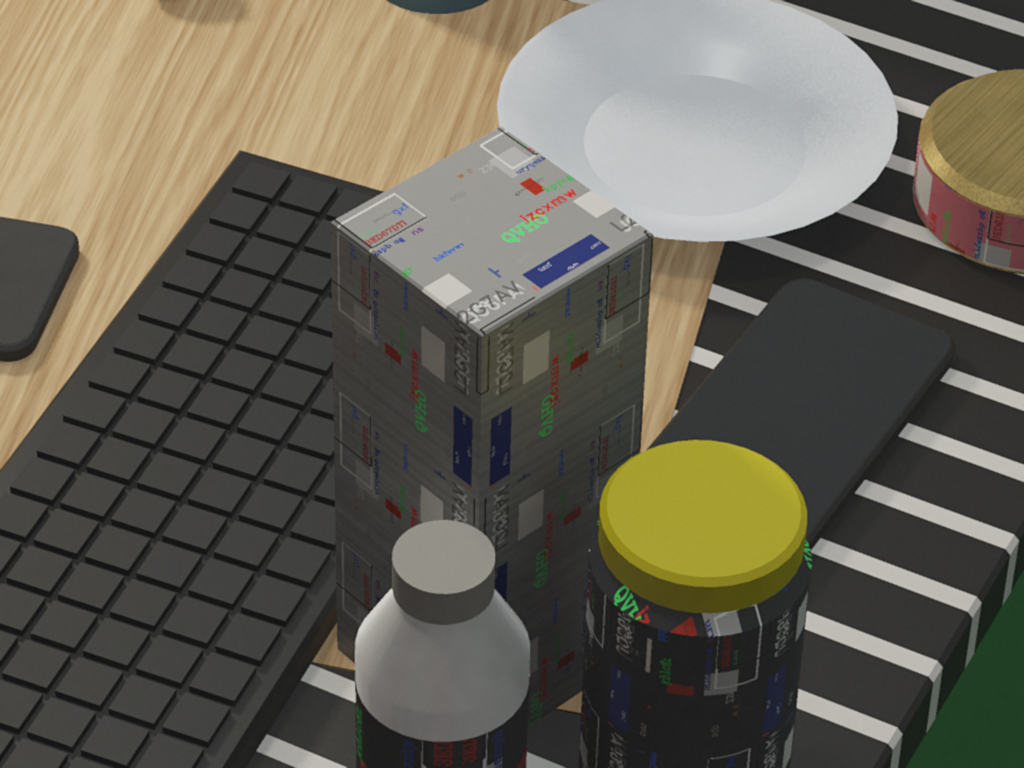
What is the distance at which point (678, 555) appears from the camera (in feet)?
3.626

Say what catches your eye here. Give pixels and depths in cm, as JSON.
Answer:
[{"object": "jar", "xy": [695, 612], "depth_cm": 110.6}, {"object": "plate", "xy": [704, 113], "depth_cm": 145.3}]

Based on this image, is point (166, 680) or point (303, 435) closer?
point (166, 680)

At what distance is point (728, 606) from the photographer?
3.627ft

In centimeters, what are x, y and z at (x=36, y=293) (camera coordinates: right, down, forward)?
(-17.0, -3.2, 136.4)

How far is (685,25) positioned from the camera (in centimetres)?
147.7

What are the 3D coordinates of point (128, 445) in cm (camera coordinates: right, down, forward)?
(-13.0, 2.1, 129.5)

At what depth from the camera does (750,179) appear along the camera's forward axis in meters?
1.425

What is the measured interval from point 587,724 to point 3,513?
226mm

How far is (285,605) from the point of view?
48.89 inches

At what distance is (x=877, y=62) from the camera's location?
1.486 m

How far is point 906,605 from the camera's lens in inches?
50.09

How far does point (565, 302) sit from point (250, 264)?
0.911ft

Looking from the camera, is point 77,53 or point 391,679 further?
point 77,53

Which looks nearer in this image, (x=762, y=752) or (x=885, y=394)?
(x=762, y=752)

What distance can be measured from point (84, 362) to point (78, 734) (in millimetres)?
176

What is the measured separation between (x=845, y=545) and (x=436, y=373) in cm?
22.8

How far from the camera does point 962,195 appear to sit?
1.381 m
